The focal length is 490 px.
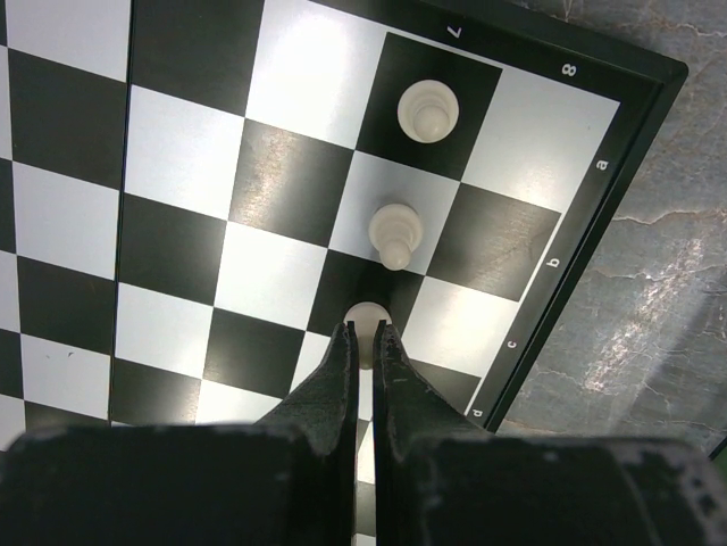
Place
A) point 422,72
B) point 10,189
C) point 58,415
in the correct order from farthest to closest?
point 58,415, point 10,189, point 422,72

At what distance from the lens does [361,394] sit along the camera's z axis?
0.091 metres

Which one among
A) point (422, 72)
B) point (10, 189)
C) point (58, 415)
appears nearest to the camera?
point (422, 72)

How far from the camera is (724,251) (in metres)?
0.162

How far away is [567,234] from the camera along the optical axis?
0.145m

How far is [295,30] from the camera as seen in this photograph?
4.95 inches

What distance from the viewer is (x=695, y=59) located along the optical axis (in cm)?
13.7

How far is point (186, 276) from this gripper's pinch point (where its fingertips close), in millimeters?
62

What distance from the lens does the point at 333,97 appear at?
0.132 metres

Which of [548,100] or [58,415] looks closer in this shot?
[548,100]

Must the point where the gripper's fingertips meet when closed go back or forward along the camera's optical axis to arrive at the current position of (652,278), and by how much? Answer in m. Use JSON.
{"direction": "forward", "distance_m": 0.018}

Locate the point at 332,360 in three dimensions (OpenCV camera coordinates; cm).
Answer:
(-0.7, 2.0, 11.1)

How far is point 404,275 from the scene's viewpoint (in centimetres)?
15.5

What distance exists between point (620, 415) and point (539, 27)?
0.499 ft

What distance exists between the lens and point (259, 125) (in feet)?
0.449

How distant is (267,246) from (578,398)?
0.135 m

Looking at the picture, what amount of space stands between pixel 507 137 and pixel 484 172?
11mm

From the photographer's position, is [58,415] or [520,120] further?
[58,415]

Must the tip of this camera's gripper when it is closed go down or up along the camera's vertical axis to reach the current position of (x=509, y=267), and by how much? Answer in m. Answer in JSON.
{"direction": "up", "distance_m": 0.021}

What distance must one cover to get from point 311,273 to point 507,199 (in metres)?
0.064

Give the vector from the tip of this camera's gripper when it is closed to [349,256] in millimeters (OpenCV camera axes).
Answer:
(-6, -24, 4)

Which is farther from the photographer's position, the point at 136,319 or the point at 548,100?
the point at 136,319

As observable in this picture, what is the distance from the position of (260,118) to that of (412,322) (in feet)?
0.257

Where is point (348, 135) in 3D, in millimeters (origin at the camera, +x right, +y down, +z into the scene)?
(-4, -38, 137)

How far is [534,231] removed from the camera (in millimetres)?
145

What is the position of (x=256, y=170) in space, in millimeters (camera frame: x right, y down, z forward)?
(-31, -30, 142)
